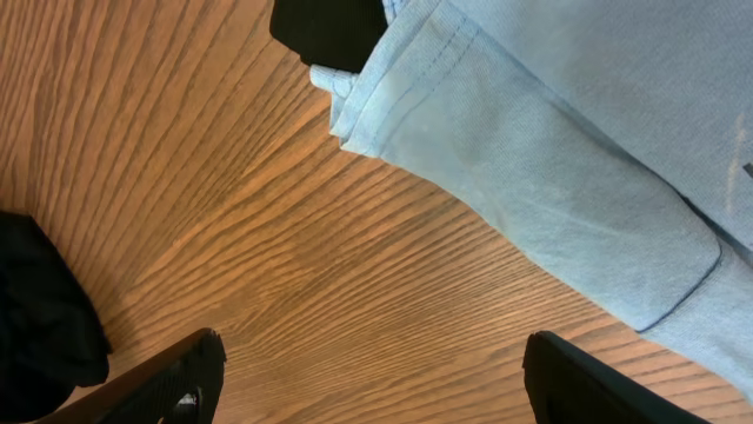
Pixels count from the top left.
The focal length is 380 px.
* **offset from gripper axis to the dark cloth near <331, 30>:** left: 15 millimetres / up: 73 millimetres
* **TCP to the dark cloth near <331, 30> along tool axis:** 71 millimetres
